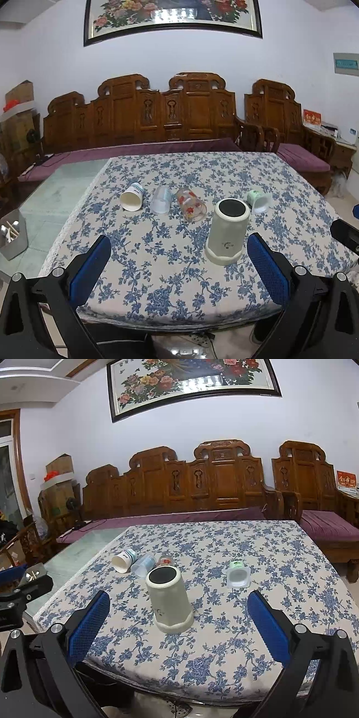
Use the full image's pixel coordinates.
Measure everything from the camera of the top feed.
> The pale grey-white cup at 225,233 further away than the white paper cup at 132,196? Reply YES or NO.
NO
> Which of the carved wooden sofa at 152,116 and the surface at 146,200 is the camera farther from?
carved wooden sofa at 152,116
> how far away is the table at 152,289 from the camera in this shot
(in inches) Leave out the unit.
11.4
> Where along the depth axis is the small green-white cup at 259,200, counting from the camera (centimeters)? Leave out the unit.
46.4
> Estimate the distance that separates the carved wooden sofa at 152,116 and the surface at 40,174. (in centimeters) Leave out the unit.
112.9
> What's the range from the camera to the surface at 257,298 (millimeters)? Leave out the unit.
252
